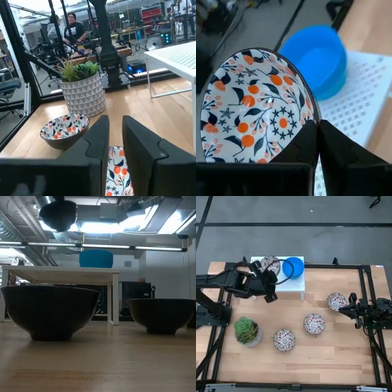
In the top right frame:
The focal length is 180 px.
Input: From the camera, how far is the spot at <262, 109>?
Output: 16.9 centimetres
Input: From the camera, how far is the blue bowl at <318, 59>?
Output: 31.4 centimetres
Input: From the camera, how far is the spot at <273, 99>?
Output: 16.4 centimetres
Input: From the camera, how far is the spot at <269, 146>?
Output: 16.1 centimetres
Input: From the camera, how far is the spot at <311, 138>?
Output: 8.1 centimetres
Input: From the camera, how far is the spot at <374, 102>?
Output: 26.7 centimetres
